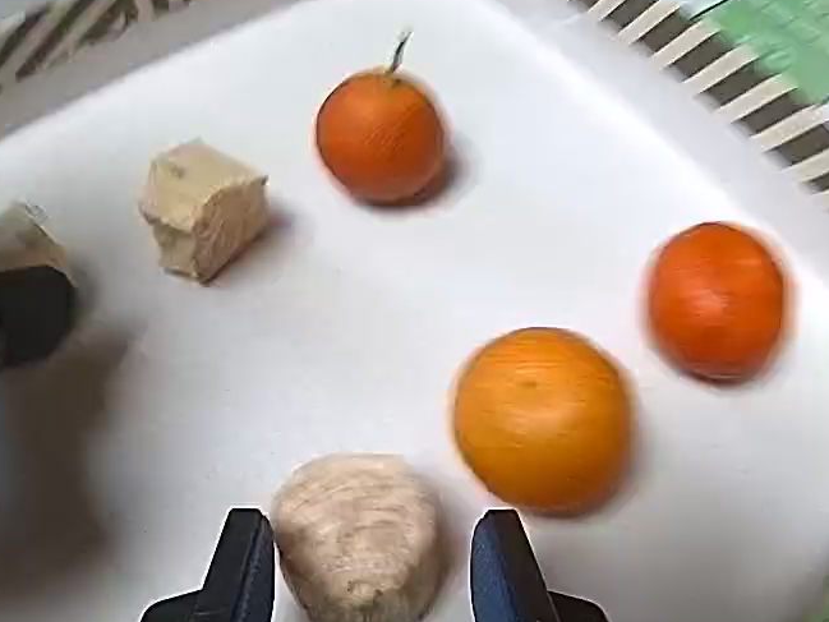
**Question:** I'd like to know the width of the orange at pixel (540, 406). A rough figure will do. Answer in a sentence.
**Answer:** I'd put it at 0.03 meters.

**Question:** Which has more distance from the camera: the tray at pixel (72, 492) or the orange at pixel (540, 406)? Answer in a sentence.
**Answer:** The tray is farther.

